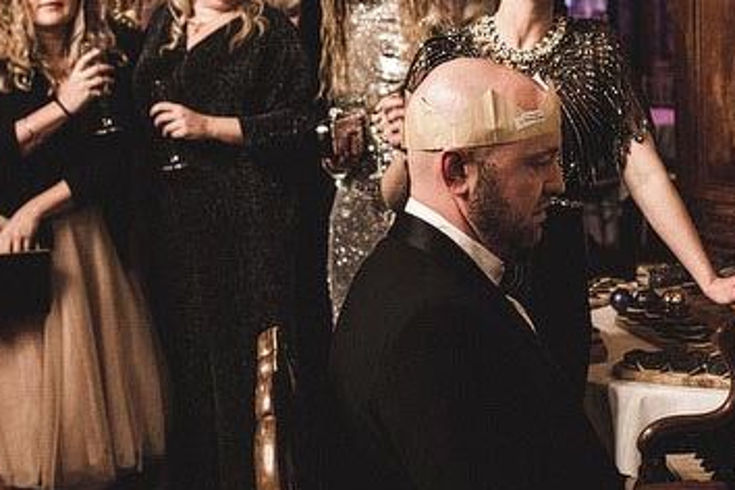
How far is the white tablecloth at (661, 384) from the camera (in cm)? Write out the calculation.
Opposite edges: (619, 316), (619, 471)
Actual size ≈ 32.3 cm
Size in the image = 471 − 316 = 155 px
Focal length ≈ 1340 px
Depth = focal length × actual size ÷ size in the image = 1340 × 32.3 ÷ 155 = 279.2 cm
